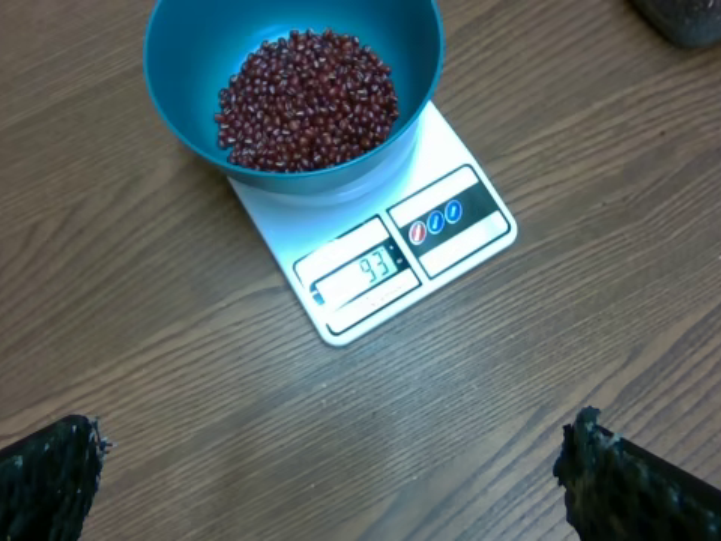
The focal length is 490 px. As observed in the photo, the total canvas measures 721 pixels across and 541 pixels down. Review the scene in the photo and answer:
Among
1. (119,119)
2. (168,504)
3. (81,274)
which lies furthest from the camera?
(119,119)

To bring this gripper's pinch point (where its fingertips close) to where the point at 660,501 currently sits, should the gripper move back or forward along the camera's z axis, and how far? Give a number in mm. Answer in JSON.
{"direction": "back", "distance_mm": 23}

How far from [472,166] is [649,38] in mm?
198

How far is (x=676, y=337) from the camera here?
333 mm

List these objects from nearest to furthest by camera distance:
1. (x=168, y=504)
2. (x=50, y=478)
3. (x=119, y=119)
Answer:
(x=50, y=478), (x=168, y=504), (x=119, y=119)

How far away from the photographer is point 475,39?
0.39m

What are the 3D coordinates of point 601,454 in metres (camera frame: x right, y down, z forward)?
(0.042, 0.032, 0.087)

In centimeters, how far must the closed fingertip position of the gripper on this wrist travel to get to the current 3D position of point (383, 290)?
22.8

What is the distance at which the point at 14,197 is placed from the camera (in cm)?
35.2

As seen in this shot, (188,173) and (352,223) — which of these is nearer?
(352,223)

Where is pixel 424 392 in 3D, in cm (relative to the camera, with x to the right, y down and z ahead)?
(4.1, 8.0, 32.0)

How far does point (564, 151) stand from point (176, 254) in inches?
11.55

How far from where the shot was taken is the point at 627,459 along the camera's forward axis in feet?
0.26

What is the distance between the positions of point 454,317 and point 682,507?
0.873 feet

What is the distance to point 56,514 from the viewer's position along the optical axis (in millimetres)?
81

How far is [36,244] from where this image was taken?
342mm

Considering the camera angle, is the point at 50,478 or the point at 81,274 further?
the point at 81,274

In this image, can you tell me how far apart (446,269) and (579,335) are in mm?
99

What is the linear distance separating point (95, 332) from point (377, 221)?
0.21 metres

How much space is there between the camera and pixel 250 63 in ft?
1.09

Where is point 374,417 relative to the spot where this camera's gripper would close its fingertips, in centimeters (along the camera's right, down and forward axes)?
(1.4, 6.0, 22.0)

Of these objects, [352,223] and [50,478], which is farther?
[352,223]

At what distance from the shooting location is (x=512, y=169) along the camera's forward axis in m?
0.36

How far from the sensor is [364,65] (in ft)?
1.08

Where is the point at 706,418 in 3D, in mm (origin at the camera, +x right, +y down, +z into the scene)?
(221, 95, 320)

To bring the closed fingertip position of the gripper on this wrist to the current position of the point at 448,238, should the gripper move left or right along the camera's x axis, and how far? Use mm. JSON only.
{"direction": "right", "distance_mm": 64}

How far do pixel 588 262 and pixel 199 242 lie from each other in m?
0.27
